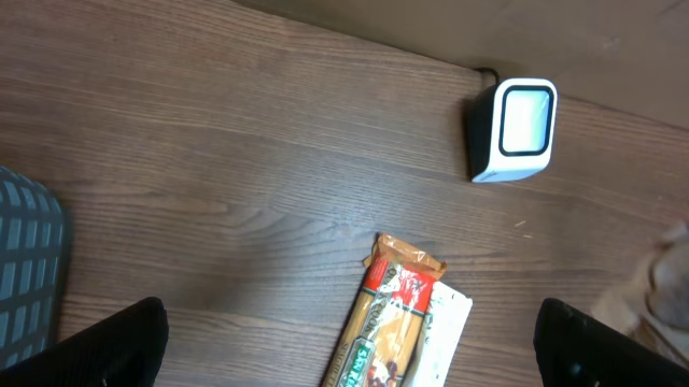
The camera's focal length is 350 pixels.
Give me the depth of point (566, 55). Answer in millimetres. 451
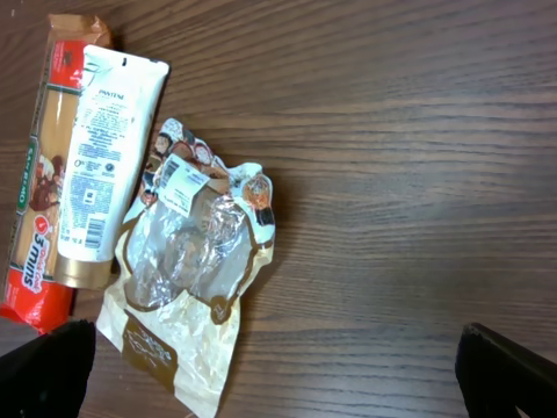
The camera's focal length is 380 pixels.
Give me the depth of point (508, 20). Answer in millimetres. 243
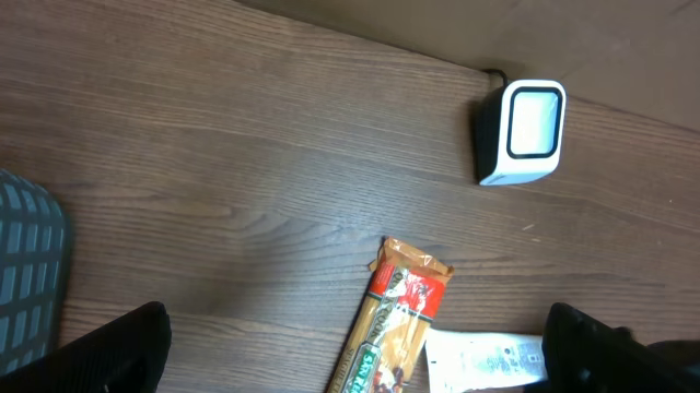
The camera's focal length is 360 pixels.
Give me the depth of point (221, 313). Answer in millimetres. 400
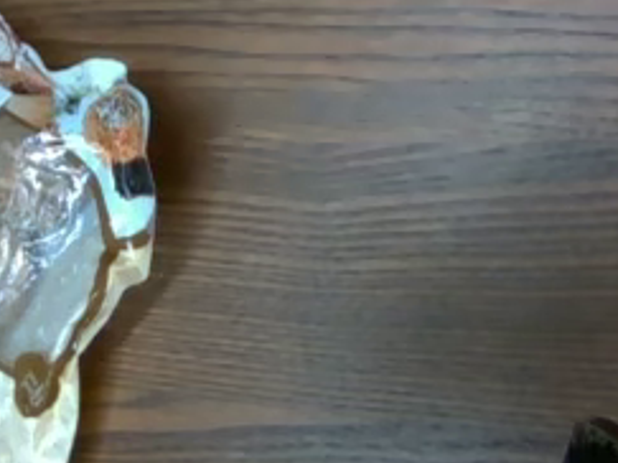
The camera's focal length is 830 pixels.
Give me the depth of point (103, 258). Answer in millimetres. 269
